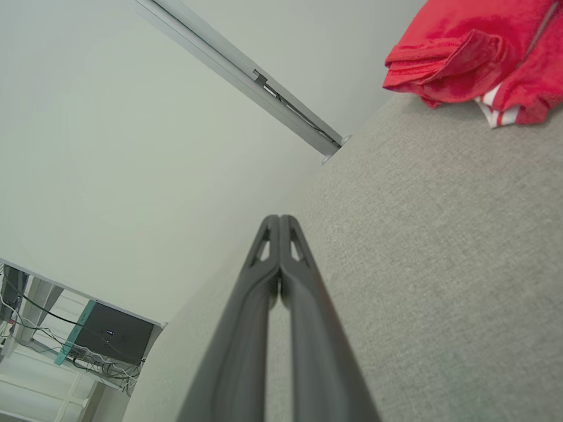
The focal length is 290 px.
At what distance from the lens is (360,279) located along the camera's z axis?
228mm

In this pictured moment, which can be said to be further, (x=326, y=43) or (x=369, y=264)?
(x=326, y=43)

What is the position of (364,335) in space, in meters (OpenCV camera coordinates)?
(0.058, 0.087, 0.200)

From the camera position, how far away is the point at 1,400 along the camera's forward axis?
6.301 feet

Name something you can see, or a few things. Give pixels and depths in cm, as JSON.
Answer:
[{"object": "garment", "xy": [495, 52], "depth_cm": 17.5}]

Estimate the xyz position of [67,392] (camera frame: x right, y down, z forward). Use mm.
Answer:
(-1690, 1433, 2196)

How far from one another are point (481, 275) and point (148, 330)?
2.384 metres

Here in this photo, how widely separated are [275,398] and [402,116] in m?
0.309

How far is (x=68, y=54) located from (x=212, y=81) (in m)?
0.319

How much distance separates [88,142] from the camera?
2.399 feet

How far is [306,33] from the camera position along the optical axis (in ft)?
1.875

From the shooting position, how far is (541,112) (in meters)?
0.167

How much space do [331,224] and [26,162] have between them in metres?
0.905

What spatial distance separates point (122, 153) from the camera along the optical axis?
74.7 centimetres

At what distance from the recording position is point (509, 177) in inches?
6.86

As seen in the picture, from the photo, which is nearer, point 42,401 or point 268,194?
point 268,194

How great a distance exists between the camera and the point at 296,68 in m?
0.612

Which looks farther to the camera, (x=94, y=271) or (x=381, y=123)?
(x=94, y=271)
